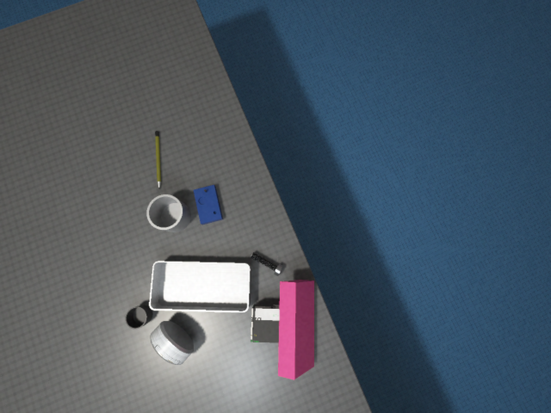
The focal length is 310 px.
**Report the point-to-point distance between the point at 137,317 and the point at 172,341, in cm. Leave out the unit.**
12.6

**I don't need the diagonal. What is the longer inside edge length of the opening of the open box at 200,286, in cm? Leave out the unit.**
19.4

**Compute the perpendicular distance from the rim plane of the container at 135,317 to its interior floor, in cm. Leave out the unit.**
2.9

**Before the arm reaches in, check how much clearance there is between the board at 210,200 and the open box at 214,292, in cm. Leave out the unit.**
8.1

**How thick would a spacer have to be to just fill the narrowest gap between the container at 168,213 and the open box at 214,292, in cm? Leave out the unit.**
6.2

